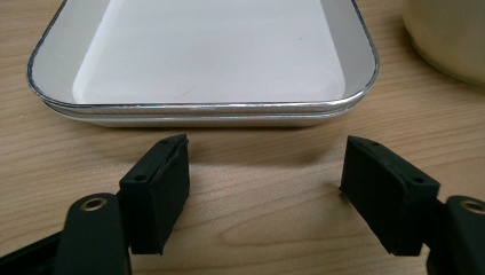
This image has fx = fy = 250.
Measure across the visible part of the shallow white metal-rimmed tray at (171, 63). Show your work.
Actual span ≈ 15.0 cm
Edge pixels: (29, 63), (378, 63)
Span in the image = 378 - 29 = 349 px
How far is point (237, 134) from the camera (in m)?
0.12
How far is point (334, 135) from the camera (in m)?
0.12
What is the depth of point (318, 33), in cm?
14.9
